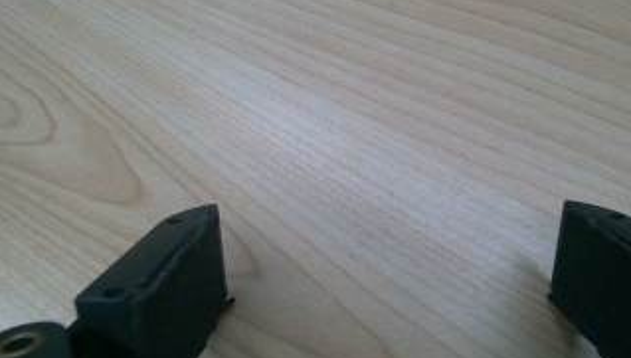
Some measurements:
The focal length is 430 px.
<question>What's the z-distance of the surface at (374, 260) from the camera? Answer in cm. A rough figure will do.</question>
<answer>Its depth is about 11 centimetres.</answer>
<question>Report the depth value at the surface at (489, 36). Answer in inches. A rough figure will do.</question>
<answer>Depth: 6 inches.</answer>
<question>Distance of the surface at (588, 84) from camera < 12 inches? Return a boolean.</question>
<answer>true</answer>
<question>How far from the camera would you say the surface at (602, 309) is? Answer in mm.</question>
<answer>The surface at (602, 309) sits about 69 millimetres away.</answer>
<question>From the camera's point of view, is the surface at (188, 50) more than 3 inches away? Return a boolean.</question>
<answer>true</answer>
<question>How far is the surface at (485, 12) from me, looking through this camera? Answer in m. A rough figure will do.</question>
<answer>The surface at (485, 12) sits about 0.15 metres away.</answer>
